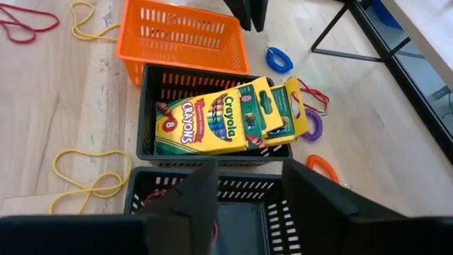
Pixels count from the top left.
Q: you're the gripper. is the crayon boxes at column 213, row 120 less than 0.08 meters from your fingertips? Yes or no?
A: No.
